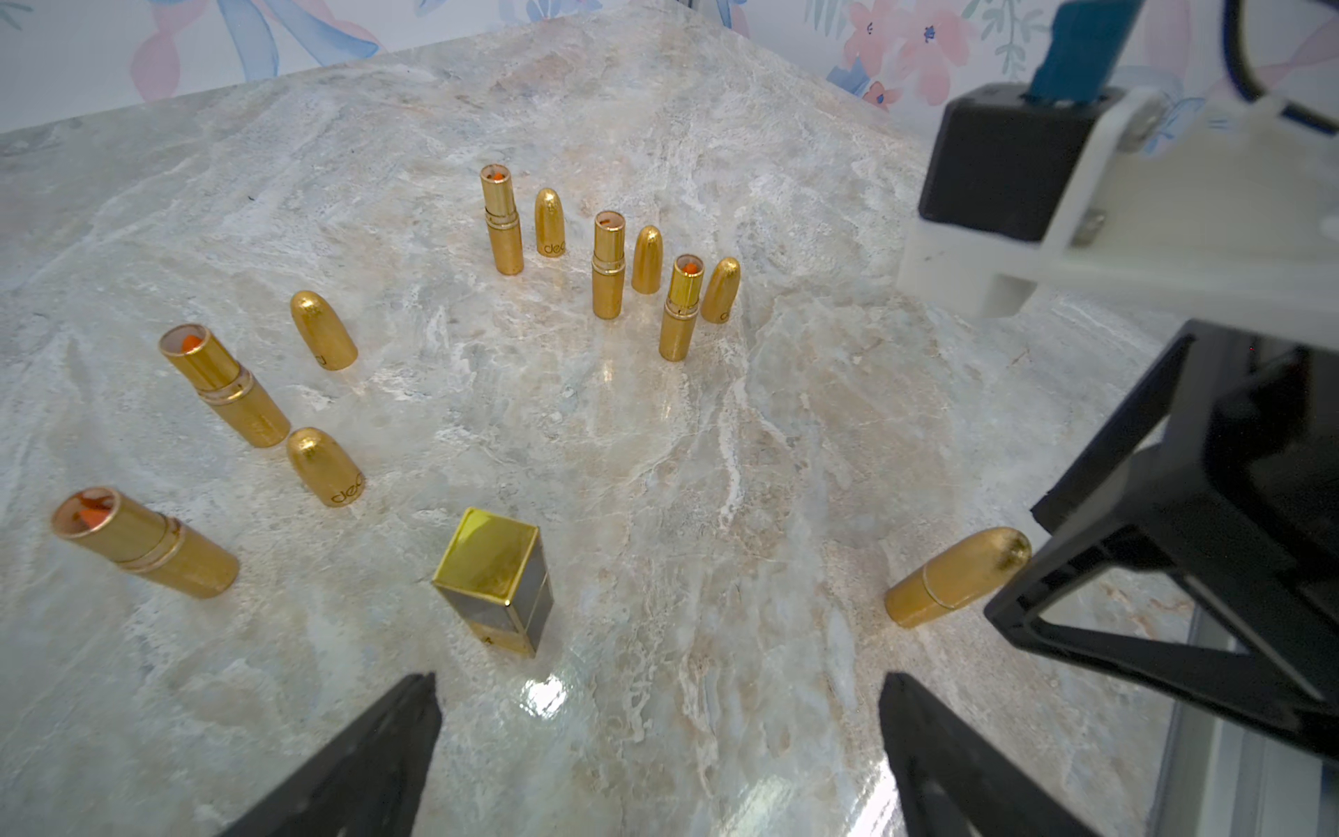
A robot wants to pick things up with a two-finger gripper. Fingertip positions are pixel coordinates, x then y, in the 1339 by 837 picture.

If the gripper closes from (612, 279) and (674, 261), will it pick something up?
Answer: No

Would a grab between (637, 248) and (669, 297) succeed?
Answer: Yes

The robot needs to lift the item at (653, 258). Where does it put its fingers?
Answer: [[627, 256], [667, 292]]

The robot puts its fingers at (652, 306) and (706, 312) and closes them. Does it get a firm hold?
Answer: Yes

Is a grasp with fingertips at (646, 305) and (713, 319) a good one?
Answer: Yes

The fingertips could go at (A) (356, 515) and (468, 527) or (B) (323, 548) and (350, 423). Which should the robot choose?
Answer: B

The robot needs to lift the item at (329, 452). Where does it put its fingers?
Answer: [[289, 515], [379, 451]]

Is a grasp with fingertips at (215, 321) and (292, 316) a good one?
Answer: No

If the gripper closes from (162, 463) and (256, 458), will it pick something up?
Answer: No

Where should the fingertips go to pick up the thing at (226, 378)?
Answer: [[182, 423], [282, 365]]

